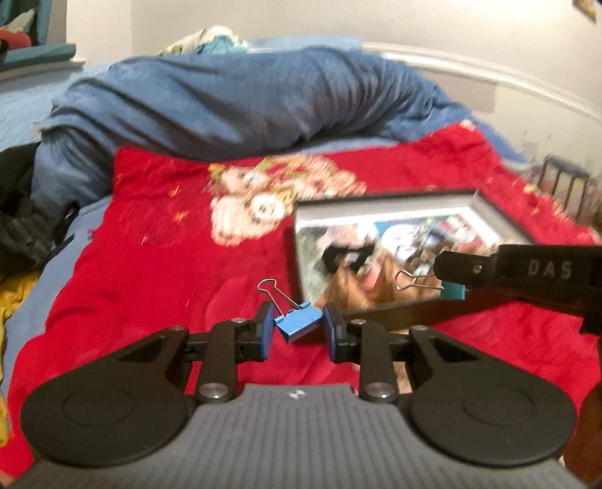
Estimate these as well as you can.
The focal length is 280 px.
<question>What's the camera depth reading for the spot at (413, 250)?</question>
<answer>Approximately 0.350 meters</answer>
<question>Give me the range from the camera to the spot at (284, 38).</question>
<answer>Approximately 1.007 meters</answer>
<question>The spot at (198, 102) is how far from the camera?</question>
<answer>Approximately 0.581 meters</answer>
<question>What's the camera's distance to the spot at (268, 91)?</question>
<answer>Approximately 0.610 meters</answer>
